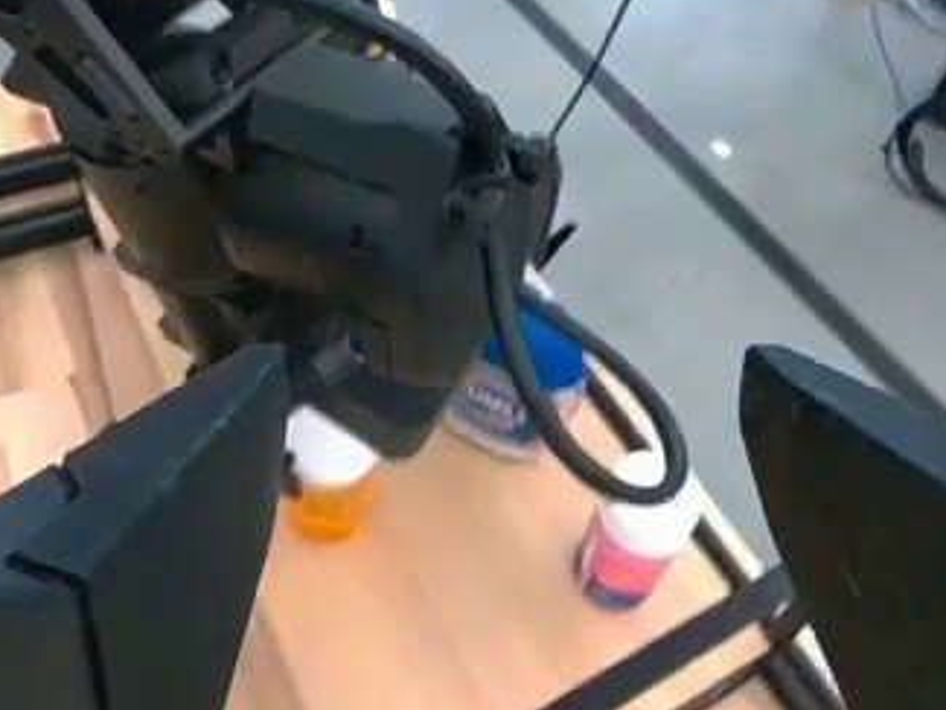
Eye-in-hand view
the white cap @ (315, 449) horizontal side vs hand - left
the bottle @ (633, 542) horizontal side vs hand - right
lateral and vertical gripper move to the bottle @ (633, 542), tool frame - 2.8 inches to the right, 8.0 inches down
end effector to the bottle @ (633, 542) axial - 8.6 inches
